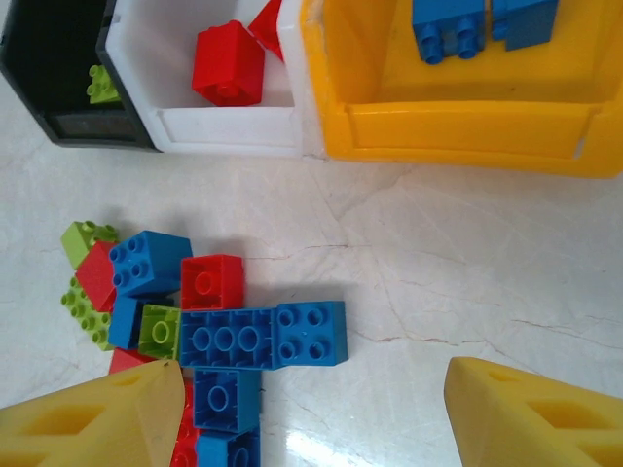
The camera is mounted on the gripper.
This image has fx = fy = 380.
<question>What's the blue brick at (148, 260)'s width in centimetres?</question>
<answer>4.0cm.</answer>
<question>I want to know how far the blue brick at (148, 260) is from the camera. Measure in centimetres.</question>
<answer>22.4cm.</answer>
<question>What's the camera depth reading for the white bin in centimetres?</question>
<answer>21.8cm.</answer>
